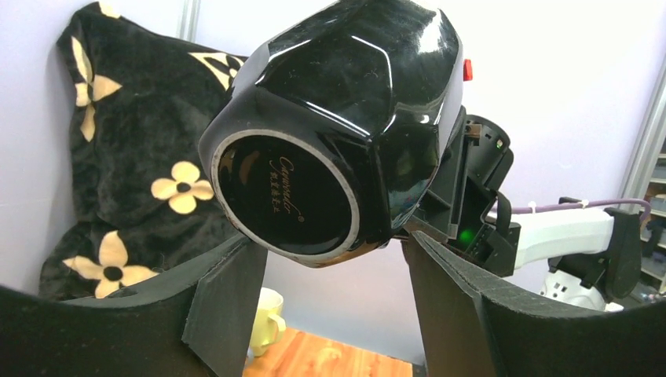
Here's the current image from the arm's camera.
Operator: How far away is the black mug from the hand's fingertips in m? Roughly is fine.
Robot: 0.07 meters.
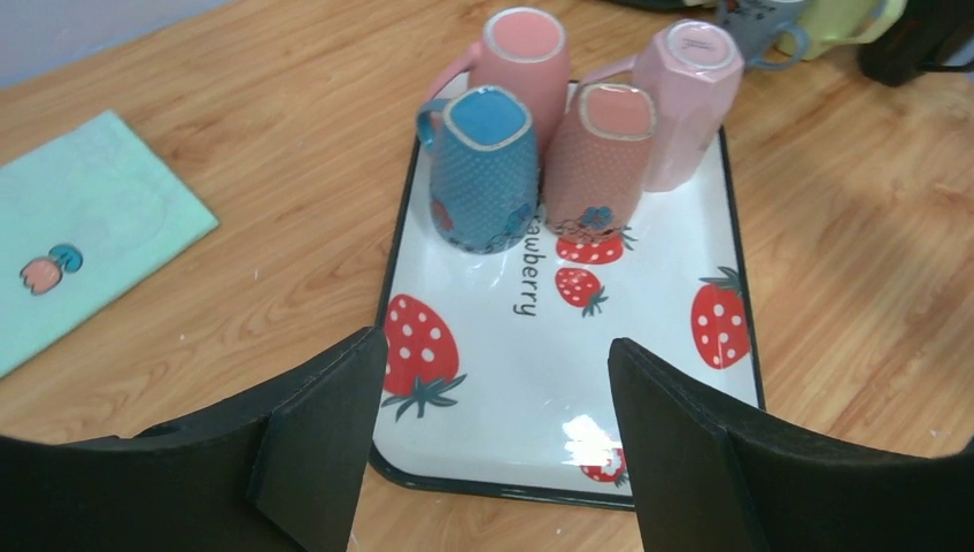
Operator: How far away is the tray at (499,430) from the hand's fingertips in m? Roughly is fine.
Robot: 0.19 meters.
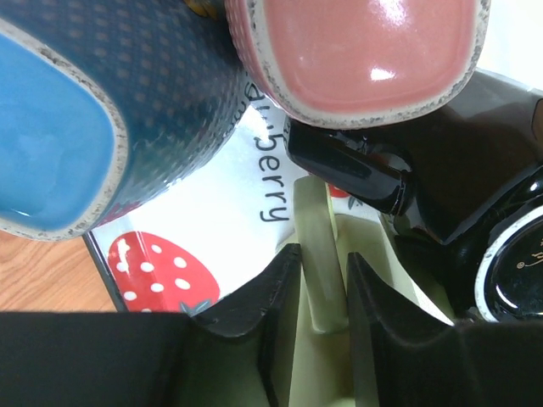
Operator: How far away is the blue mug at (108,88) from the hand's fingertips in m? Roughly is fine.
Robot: 0.10 meters.
